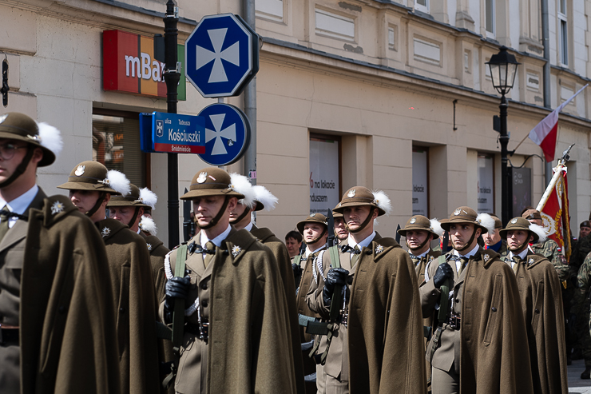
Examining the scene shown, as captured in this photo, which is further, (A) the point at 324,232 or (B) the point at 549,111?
(B) the point at 549,111

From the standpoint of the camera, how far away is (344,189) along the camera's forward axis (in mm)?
14403

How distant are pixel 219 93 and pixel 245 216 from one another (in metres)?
1.23

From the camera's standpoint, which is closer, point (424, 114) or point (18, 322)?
point (18, 322)

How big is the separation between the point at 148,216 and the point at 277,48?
4.25 metres

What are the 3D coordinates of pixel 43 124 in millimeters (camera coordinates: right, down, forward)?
(-1171, -338, 4127)

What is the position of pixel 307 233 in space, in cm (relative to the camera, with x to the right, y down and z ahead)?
(13, 39, 937)

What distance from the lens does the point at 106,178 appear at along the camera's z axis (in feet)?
19.5

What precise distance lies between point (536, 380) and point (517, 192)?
40.1ft

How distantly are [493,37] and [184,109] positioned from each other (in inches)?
409

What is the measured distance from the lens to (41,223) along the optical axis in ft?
12.3

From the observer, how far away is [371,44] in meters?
14.5

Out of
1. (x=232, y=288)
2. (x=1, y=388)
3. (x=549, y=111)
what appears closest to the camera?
(x=1, y=388)

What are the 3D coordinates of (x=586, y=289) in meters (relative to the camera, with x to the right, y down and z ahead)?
(3.71, 1.18, 11.35)

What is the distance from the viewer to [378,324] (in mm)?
6409

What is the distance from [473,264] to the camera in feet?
24.1

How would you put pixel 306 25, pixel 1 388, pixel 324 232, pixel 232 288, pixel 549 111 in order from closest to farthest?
pixel 1 388 < pixel 232 288 < pixel 324 232 < pixel 306 25 < pixel 549 111

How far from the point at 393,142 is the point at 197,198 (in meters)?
10.1

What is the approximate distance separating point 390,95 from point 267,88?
11.2 feet

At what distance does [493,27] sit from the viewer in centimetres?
1951

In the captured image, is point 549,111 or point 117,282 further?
point 549,111

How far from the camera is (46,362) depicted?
3.66m

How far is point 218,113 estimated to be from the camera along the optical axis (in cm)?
761
